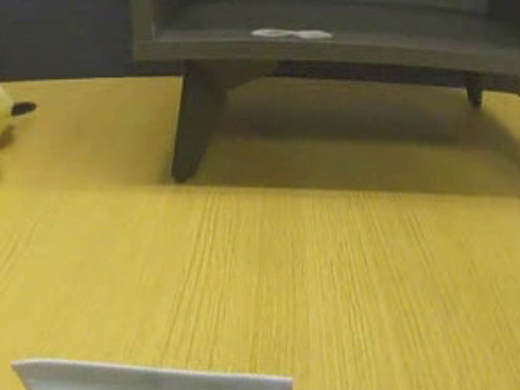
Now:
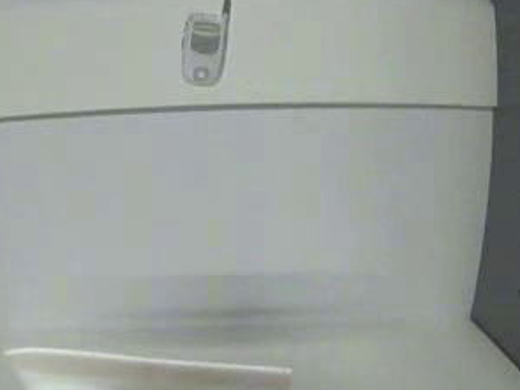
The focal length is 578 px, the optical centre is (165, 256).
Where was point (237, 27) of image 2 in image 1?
out of view
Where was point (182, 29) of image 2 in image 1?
out of view
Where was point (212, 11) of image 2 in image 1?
out of view
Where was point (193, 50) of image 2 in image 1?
out of view
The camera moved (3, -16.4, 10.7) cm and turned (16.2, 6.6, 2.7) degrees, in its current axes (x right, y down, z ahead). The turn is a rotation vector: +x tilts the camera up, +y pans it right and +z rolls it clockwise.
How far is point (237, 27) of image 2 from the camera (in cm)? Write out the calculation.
Same point in image 1: out of view, so can't triangulate
Estimated depth ≈ 12.4 cm
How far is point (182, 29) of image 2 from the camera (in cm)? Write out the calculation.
Same point in image 1: out of view, so can't triangulate
Estimated depth ≈ 12.5 cm
